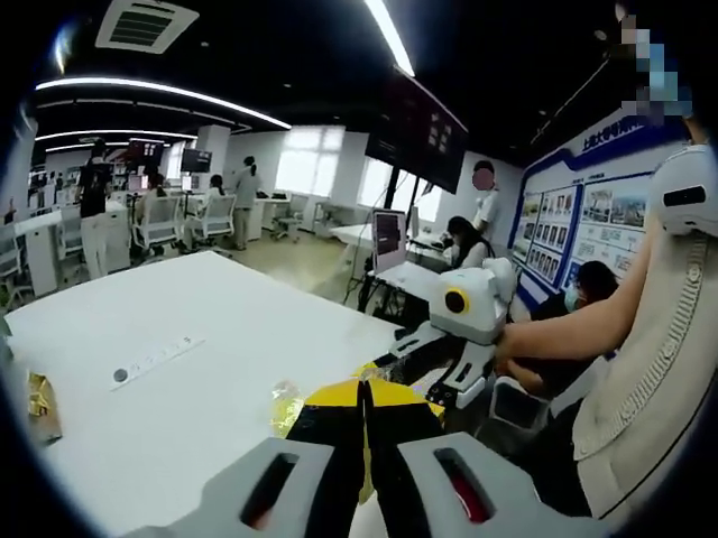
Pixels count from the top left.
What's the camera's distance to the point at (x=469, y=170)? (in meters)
4.12 metres
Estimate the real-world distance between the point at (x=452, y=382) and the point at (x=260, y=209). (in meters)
4.38 metres
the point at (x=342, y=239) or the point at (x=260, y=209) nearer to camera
the point at (x=342, y=239)
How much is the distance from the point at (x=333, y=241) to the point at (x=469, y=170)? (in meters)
3.29 metres
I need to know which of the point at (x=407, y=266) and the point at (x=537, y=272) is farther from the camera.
the point at (x=537, y=272)
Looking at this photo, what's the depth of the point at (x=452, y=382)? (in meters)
0.18 metres
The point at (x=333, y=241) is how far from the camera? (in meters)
5.26 metres
